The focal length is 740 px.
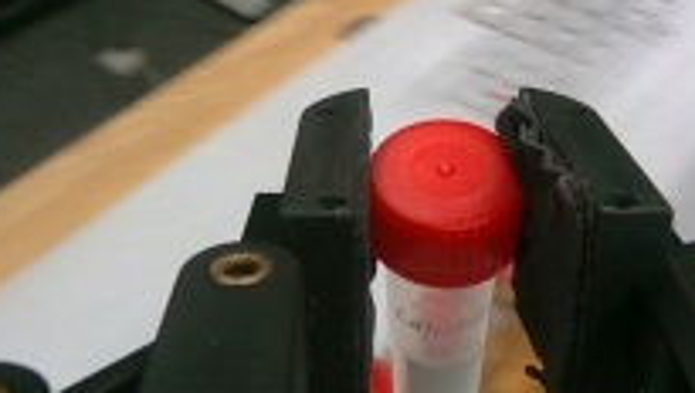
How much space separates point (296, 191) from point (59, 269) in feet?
1.257

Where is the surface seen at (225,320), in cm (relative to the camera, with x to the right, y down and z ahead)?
(-1.0, 1.0, 6.5)

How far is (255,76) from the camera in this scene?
57.0 centimetres

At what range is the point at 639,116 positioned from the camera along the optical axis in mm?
461

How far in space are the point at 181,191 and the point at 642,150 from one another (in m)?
0.283

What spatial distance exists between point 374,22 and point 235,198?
229 mm

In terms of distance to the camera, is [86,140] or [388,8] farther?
[388,8]

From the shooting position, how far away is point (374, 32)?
21.97 inches

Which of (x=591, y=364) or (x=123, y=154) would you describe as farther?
(x=123, y=154)

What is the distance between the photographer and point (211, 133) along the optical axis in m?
0.528

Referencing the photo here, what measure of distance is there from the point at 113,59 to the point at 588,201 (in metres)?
1.714

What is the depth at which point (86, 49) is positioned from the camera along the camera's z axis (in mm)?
1718

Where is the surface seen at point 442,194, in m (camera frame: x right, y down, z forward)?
(0.011, 0.000, 0.086)

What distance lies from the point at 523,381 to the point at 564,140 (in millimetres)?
266

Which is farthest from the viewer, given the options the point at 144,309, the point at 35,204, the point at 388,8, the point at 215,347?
the point at 388,8

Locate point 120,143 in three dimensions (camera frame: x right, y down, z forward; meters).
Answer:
(-0.162, -0.039, 0.532)

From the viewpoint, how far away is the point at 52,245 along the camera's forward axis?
469 mm

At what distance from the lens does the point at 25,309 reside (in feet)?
1.344

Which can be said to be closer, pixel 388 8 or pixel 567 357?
pixel 567 357

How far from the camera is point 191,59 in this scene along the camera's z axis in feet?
5.352

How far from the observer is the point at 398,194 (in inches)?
3.40

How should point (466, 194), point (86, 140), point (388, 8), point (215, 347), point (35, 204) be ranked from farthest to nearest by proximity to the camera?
point (388, 8) → point (86, 140) → point (35, 204) → point (466, 194) → point (215, 347)

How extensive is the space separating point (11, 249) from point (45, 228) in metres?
0.023
